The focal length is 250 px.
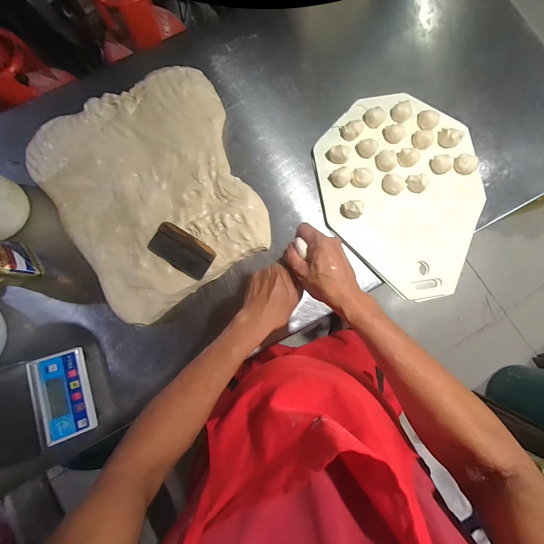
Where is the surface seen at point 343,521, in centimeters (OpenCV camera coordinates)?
(5.8, 20.2, 20.5)

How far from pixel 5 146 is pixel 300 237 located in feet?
2.683

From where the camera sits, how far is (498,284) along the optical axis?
146.1 cm

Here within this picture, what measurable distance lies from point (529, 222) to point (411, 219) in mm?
1383

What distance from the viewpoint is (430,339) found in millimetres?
1454

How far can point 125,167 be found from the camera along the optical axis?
1.994 feet

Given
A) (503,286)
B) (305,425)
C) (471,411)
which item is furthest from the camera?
(503,286)

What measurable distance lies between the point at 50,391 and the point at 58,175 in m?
0.487

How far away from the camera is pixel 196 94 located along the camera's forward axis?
0.630 metres

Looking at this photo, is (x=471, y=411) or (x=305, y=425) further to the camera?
(x=471, y=411)

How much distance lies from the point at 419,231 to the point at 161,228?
62.5 cm

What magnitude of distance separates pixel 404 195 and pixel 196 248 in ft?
1.741

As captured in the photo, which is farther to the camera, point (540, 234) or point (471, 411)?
point (540, 234)

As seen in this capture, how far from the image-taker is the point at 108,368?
0.578m

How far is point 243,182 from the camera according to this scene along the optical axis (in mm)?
621

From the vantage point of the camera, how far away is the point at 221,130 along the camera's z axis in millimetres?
637

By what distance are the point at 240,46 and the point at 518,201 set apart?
33.15 inches

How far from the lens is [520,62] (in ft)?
2.210

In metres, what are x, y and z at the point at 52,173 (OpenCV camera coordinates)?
(-0.523, -0.235, 0.602)

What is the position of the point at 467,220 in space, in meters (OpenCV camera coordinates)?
(0.486, -0.129, 0.628)

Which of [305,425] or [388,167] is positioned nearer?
[305,425]

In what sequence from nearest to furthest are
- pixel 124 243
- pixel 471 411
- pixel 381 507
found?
1. pixel 381 507
2. pixel 471 411
3. pixel 124 243

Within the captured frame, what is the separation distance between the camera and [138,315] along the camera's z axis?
581 millimetres
